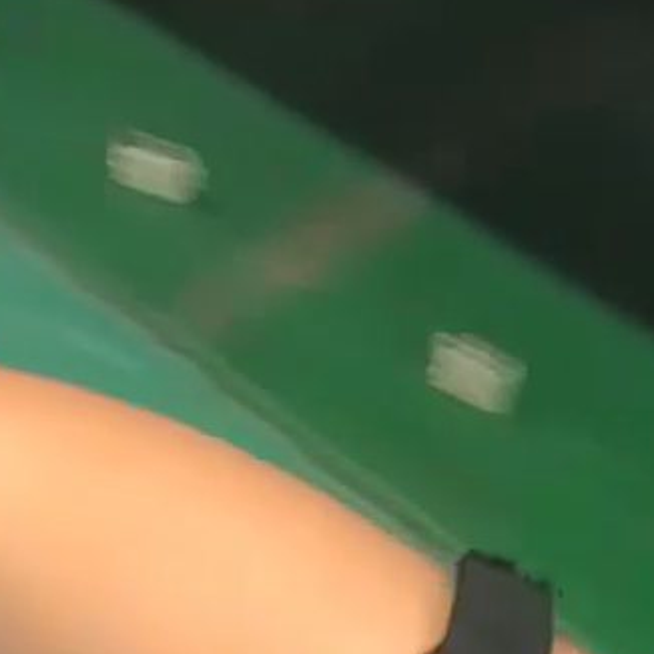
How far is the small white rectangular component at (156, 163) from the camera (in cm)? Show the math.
Opposite edges: (105, 151), (204, 184)
Physical size ≈ 4.5 cm
Size in the image = √((204 − 105)² + (184 − 151)²) = 104 px
Focal length ≈ 1340 px
Depth = focal length × physical size / size in the image = 1340 × 4.5 / 104 = 58.0 cm
